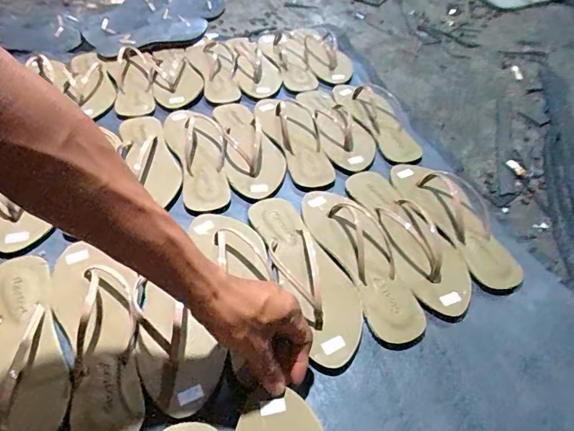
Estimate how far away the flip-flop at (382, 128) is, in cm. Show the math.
Edges: (346, 84), (413, 162)
True size ≈ 18.7 cm
Size in the image = √((413 - 346)² + (162 - 84)²) = 103 px
Focal length ≈ 410 px
Distance = focal length × true size / size in the image = 410 × 18.7 / 103 = 74.4 cm
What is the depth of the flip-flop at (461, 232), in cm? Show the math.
Edges: (411, 164), (518, 286)
True size ≈ 22.9 cm
Size in the image = √((518 - 411)² + (286 - 164)²) = 162 px
Distance = focal length × true size / size in the image = 410 × 22.9 / 162 = 58.0 cm
